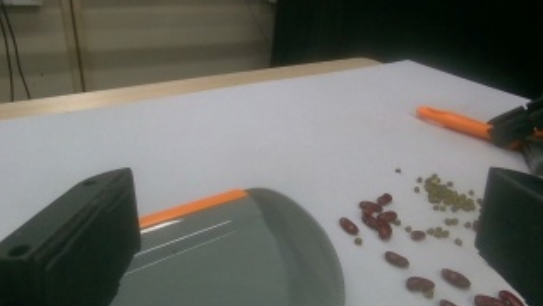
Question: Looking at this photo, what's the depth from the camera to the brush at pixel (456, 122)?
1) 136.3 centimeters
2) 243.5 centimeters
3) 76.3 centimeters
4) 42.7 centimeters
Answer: 4

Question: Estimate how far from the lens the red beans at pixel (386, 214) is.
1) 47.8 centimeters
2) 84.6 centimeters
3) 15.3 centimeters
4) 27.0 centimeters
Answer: 4

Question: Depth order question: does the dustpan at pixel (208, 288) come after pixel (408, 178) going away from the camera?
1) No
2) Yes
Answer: 1

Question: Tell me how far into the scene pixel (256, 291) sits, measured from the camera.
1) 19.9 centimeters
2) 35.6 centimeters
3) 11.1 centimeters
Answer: 1

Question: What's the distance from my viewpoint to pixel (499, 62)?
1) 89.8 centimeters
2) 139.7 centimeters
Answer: 1

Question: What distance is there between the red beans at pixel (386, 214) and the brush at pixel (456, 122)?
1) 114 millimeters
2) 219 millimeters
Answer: 2

